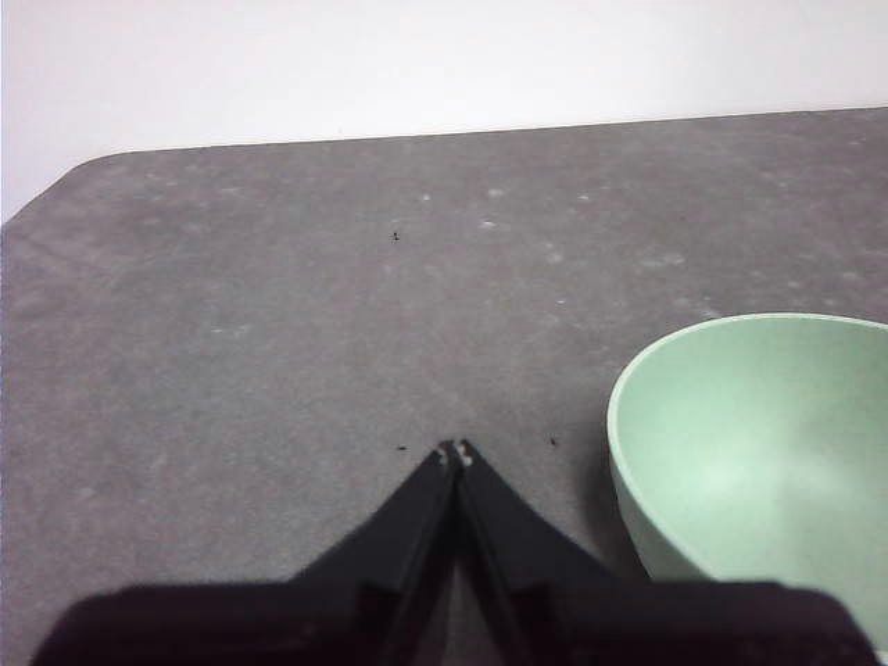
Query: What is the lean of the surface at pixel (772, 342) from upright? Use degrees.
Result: 15 deg
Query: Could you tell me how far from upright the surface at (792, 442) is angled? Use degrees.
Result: 33 deg
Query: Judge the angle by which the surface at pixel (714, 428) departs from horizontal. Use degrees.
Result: 66 deg
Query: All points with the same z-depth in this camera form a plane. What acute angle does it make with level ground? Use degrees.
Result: 57 deg
